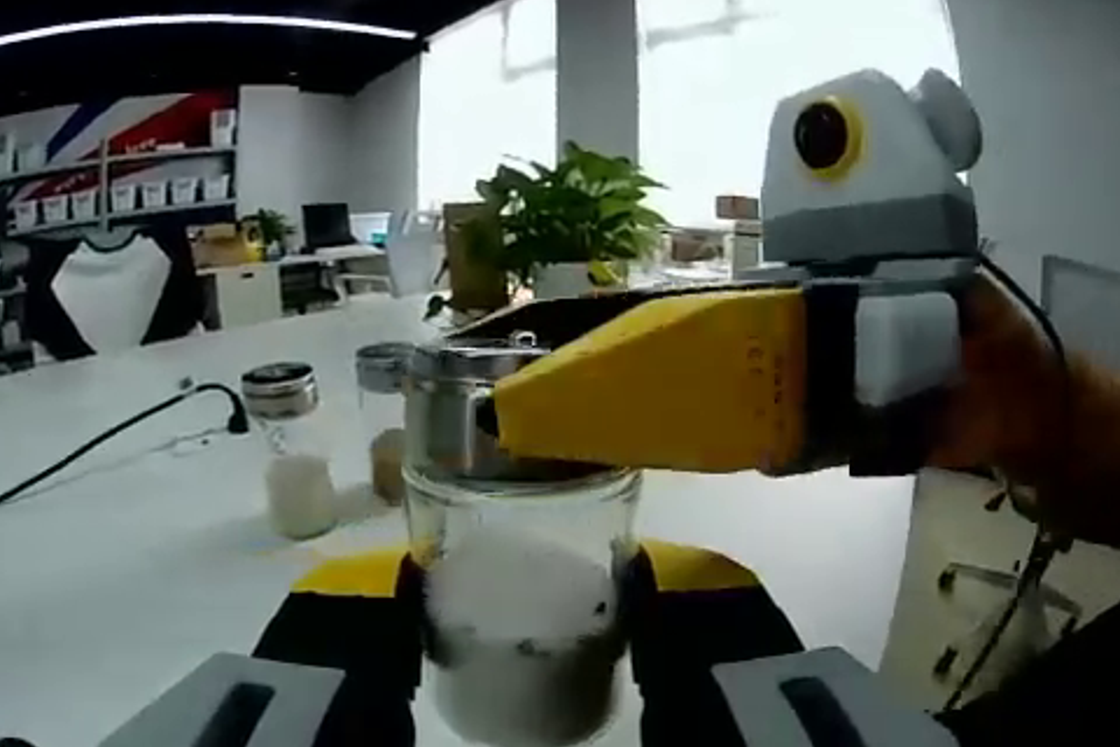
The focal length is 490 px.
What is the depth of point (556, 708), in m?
0.080
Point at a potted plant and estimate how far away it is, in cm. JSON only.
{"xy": [577, 220], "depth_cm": 88.3}
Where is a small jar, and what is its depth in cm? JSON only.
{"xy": [283, 400], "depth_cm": 29.1}
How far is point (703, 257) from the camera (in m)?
1.856
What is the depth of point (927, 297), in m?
0.069
